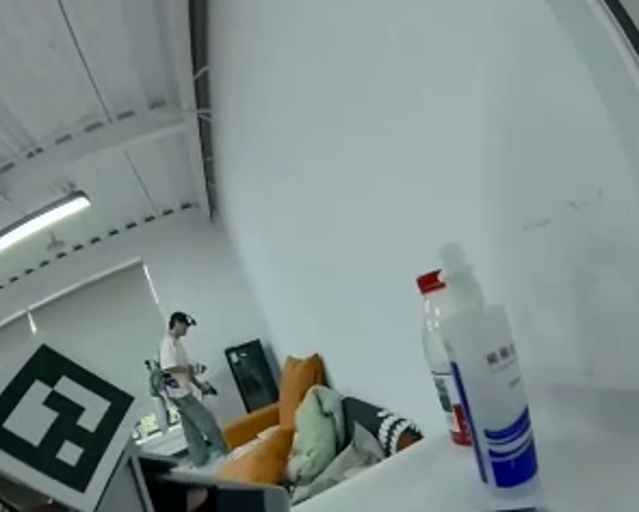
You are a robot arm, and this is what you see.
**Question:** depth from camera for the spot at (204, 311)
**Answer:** 3883 millimeters

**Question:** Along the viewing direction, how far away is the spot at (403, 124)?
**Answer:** 571 millimeters

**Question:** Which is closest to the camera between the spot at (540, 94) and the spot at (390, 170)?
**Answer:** the spot at (540, 94)

